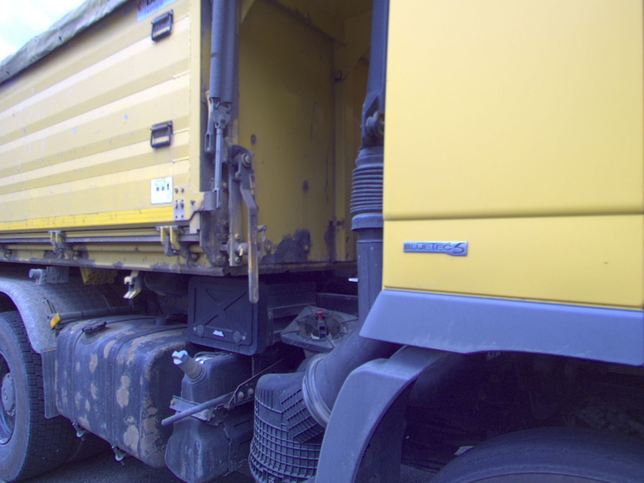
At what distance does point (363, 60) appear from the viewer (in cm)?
134

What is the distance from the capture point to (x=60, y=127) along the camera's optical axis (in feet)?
6.22

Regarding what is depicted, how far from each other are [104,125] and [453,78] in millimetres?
1243

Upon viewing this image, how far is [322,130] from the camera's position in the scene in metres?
2.17

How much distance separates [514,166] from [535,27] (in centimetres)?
32

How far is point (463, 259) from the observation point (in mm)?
2794

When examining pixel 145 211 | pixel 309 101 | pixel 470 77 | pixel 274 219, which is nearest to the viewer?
pixel 470 77

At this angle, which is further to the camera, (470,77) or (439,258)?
(439,258)

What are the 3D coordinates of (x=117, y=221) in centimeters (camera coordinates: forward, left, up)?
(199, 92, 9)

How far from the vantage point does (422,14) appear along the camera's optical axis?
107 cm

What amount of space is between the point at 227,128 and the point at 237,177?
33 centimetres

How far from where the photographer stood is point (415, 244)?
2.84 m

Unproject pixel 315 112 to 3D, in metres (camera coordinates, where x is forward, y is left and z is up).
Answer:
(2.13, 0.03, 0.58)

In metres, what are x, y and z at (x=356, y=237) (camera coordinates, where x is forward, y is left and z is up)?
(1.34, -0.10, 0.01)

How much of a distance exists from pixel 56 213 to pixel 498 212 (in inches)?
76.8

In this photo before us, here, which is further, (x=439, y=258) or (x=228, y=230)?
(x=439, y=258)

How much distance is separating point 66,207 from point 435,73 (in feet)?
5.53

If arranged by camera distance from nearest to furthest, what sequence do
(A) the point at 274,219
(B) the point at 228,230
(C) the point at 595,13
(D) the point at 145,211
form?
(C) the point at 595,13 → (B) the point at 228,230 → (A) the point at 274,219 → (D) the point at 145,211

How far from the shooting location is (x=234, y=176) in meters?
1.84

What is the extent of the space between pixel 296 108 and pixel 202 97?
0.56m

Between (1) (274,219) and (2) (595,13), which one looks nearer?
(2) (595,13)

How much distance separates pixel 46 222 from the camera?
91.8 inches

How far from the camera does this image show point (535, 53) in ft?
3.80
